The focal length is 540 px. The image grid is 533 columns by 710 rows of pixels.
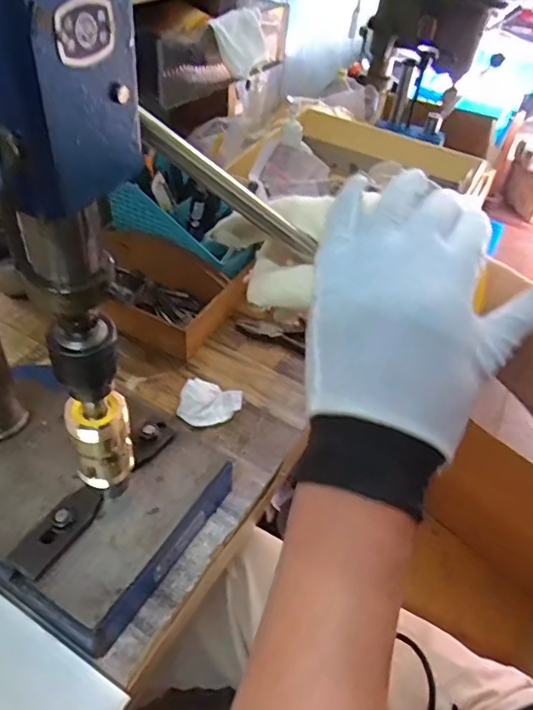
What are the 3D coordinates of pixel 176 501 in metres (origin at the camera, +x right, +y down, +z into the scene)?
(-0.072, 0.118, 0.436)

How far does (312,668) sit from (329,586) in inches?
1.26

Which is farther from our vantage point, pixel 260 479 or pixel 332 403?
pixel 260 479

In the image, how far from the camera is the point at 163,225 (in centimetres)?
63.4

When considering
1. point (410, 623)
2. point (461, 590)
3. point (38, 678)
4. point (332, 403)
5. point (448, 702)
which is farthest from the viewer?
point (461, 590)

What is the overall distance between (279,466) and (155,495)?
134mm

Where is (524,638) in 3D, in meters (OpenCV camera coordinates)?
(0.427, 0.468, 0.893)

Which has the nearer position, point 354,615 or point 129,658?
point 354,615

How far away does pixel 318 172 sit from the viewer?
2.463ft

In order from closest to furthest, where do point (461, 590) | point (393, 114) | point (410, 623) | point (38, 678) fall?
point (38, 678)
point (410, 623)
point (461, 590)
point (393, 114)

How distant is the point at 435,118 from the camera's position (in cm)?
126.8

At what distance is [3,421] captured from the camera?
453mm

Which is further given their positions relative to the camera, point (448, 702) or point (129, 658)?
point (448, 702)

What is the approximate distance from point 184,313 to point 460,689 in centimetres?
47.4

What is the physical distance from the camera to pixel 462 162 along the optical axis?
0.85 metres

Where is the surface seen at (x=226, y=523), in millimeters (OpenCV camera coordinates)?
(-36, 151, 483)

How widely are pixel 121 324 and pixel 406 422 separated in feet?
1.43

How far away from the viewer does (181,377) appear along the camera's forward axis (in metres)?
0.59

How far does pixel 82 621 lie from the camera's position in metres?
0.37

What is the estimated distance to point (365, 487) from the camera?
0.818 feet

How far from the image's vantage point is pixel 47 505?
0.42 metres

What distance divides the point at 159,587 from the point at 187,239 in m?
0.38

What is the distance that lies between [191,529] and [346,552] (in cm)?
23.9
